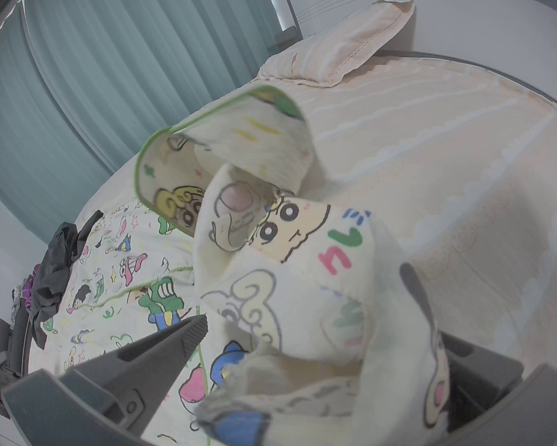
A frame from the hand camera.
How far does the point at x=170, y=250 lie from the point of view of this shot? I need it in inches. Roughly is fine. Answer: Roughly 6 inches.
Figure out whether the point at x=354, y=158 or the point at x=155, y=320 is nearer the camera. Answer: The point at x=155, y=320.
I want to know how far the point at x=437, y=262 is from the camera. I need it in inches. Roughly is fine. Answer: Roughly 3 inches.
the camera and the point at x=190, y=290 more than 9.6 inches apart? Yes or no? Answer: No.
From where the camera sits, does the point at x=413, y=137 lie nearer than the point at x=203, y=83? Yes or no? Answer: Yes.
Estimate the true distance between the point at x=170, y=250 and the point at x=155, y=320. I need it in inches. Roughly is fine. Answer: Roughly 3 inches.
